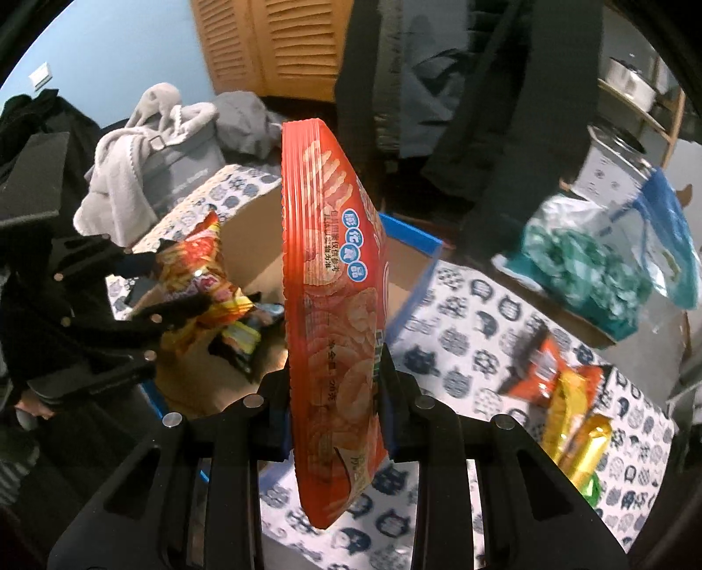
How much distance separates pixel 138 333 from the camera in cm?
12.3

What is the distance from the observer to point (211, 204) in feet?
1.652

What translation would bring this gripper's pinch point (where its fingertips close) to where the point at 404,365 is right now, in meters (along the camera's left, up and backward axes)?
(-0.072, -0.057, -0.164)

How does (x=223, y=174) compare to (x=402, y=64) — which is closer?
(x=402, y=64)

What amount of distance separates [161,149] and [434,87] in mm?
569

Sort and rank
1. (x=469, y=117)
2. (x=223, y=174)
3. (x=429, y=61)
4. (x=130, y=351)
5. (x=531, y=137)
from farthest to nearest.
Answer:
(x=223, y=174), (x=469, y=117), (x=429, y=61), (x=531, y=137), (x=130, y=351)

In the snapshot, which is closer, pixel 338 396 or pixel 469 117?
pixel 338 396

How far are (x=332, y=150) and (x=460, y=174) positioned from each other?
529 millimetres

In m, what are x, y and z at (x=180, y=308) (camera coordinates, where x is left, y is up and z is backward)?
(0.106, -0.016, -0.158)

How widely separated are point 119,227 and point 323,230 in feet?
1.788

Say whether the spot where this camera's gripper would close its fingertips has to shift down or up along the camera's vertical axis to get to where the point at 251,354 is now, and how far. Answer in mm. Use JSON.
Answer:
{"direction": "down", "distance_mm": 41}

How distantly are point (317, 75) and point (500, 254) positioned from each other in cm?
63.6

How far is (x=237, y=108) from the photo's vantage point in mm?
656

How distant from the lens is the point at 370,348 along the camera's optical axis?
8.7cm

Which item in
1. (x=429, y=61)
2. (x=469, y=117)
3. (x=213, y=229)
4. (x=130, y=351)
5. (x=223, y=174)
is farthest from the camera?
(x=223, y=174)

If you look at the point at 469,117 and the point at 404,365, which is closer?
the point at 404,365

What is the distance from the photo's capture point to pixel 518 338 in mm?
300

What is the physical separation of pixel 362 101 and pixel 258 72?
47.6 cm

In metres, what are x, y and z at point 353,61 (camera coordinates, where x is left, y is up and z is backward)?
(-0.030, 0.472, -0.432)

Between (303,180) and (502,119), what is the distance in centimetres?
54.5

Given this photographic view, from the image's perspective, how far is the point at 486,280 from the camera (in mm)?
339

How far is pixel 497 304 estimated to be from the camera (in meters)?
0.321

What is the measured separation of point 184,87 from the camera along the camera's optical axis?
2.504 feet

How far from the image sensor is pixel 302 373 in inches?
3.04

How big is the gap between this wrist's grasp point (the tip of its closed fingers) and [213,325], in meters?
0.112

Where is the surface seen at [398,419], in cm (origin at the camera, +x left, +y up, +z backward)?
(-1.7, -4.0, -7.2)

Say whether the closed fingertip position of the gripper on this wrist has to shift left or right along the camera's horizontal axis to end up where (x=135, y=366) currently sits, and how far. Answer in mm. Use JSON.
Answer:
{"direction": "left", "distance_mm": 108}
